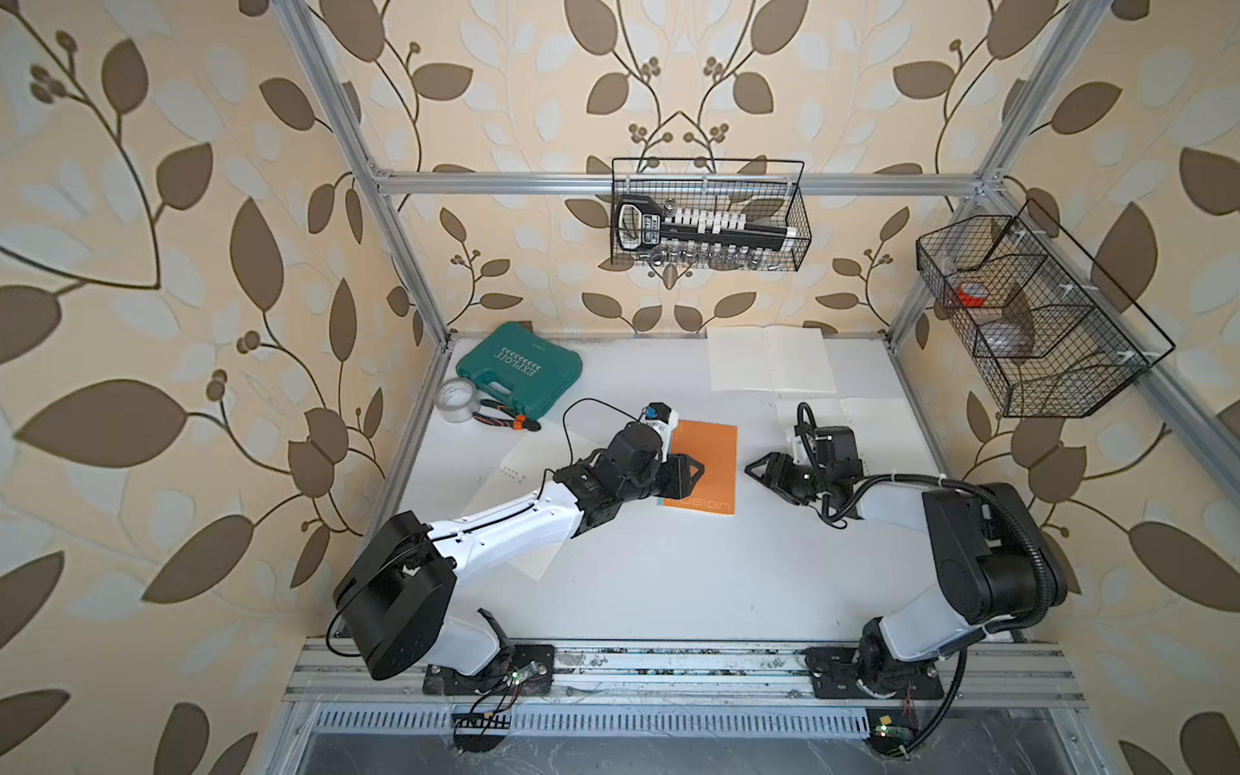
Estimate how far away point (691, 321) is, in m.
1.234
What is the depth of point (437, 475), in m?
0.984
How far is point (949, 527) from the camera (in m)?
0.487
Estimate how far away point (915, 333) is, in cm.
119.9
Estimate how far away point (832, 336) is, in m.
1.247
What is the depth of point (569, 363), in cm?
112.6
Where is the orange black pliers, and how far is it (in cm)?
(518, 422), 105.3 cm
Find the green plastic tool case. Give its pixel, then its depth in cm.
(511, 366), 110.6 cm
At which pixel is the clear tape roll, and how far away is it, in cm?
(458, 399), 110.3 cm
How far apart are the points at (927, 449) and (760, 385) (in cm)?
37.3
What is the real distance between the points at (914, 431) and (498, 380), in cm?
94.2
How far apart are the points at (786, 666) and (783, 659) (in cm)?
1.3
